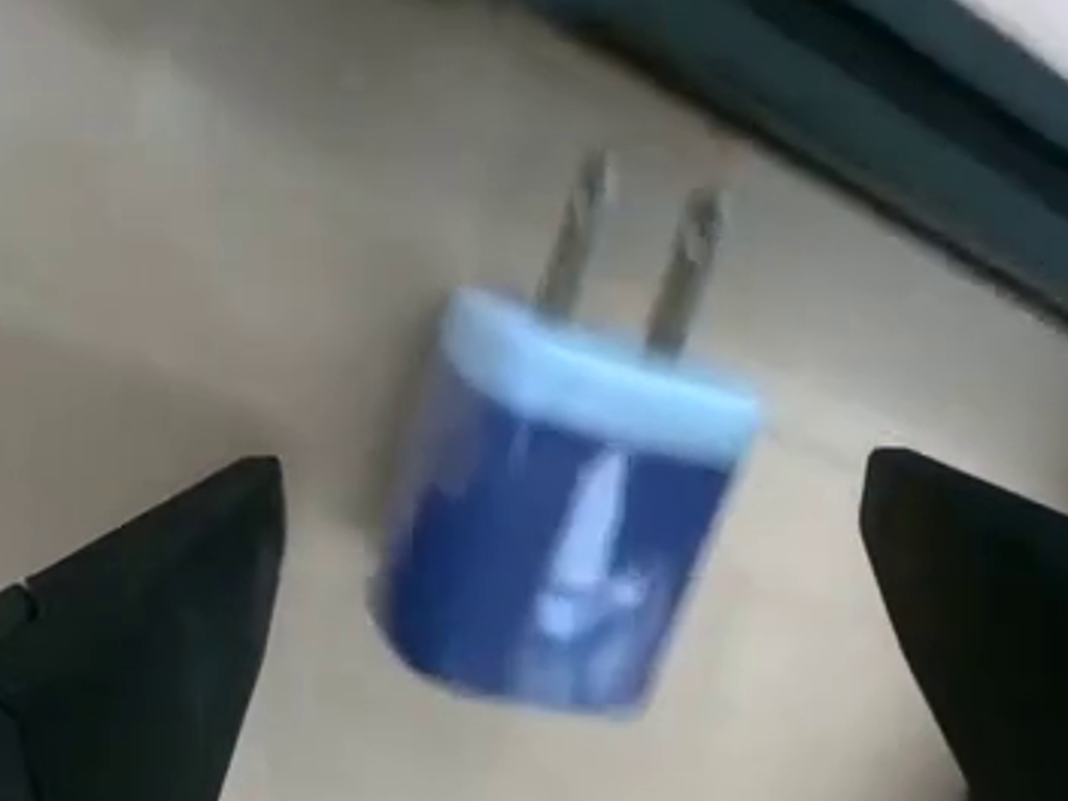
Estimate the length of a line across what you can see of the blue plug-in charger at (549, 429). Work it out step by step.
Physical size: about 3.0 cm
Edges: (426, 397), (728, 477)
Size in pixels = sqrt((728 - 426)^2 + (477 - 397)^2) = 312 px
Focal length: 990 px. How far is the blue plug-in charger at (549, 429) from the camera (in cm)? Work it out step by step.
Distance = focal length * physical size / size in pixels = 990 * 3.0 / 312 = 9.5 cm
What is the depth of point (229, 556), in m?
0.09
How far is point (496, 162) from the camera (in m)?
0.11
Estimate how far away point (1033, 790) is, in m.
0.08
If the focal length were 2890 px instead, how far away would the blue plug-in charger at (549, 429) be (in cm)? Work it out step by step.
Distance = focal length * physical size / size in pixels = 2890 * 3.0 / 312 = 27.8 cm
